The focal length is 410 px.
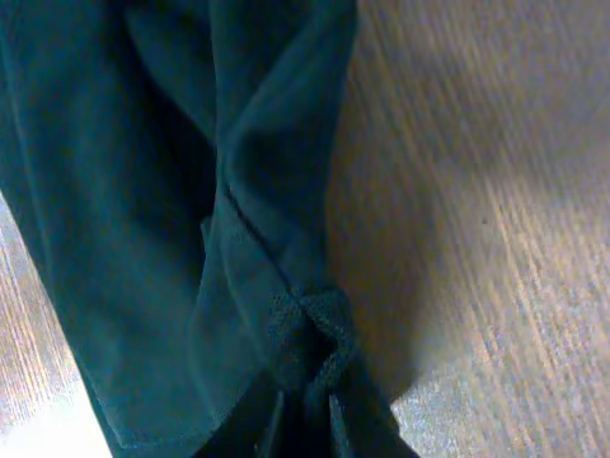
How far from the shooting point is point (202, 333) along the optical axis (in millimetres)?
165

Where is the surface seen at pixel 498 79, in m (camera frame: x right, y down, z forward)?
(0.077, -0.059, 0.162)

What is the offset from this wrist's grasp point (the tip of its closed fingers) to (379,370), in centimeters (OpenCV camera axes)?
(3.1, 2.4, 7.6)

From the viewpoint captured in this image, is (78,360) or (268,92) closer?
(268,92)

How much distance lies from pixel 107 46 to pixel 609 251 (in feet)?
0.715

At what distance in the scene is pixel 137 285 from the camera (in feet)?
0.564

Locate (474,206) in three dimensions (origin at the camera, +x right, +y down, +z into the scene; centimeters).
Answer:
(6.8, -0.9, 16.4)

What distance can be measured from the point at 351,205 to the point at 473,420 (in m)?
0.100

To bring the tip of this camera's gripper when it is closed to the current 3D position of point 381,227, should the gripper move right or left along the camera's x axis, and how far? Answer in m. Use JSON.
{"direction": "right", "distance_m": 0.032}

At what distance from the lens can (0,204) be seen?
0.199 m

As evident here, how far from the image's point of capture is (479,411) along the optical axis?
165 millimetres

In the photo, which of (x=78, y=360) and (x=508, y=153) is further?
(x=78, y=360)

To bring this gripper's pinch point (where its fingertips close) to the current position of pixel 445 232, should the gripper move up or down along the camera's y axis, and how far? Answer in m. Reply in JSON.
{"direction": "up", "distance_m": 0.033}

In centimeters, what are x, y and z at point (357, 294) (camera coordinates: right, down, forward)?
(2.2, 2.7, 17.2)

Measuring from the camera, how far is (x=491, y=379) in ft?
0.539

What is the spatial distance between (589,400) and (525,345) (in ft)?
0.102

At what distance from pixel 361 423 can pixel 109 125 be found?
0.518ft

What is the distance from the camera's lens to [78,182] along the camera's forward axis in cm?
17.4

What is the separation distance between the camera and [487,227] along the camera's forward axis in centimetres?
16.4

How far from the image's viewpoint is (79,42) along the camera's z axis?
17.2 cm

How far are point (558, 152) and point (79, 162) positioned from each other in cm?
19.4

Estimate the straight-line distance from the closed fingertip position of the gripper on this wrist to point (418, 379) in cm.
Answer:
9.1

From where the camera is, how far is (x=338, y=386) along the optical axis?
7.6 cm

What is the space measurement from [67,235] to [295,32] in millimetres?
128

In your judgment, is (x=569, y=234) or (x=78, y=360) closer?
(x=569, y=234)
